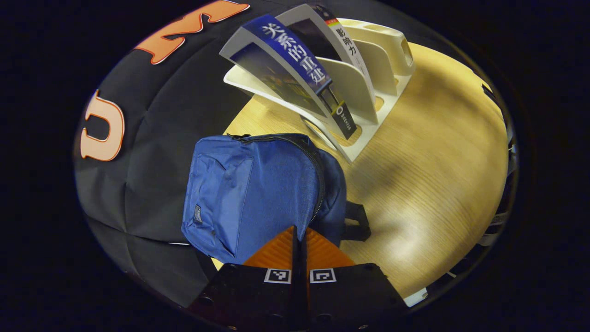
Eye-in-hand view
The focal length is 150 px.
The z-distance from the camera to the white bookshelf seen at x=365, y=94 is 16.2 cm.
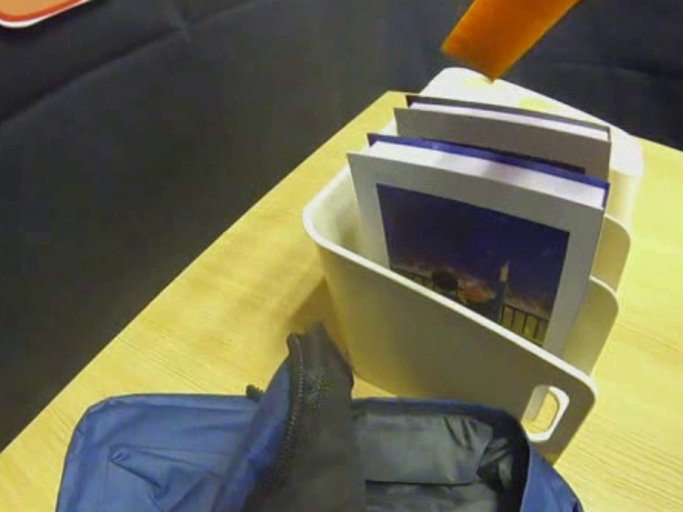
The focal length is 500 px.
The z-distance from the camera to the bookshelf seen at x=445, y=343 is 35.2 cm.
